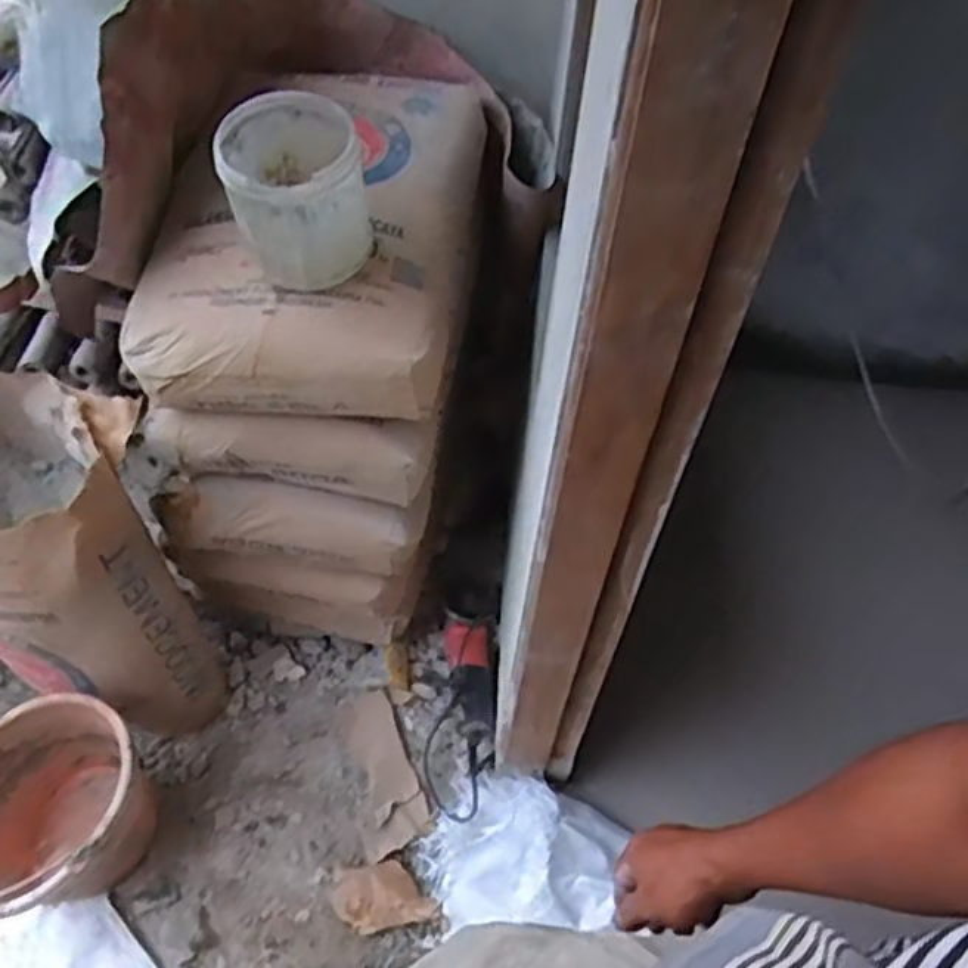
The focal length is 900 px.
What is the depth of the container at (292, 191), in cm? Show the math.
Edge pixels: (292, 90), (292, 291)
True size ≈ 21.1 cm
Size in the image = 291 - 90 = 201 px
Distance from the camera = focal length × true size / size in the image = 900 × 21.1 / 201 = 94.5 cm
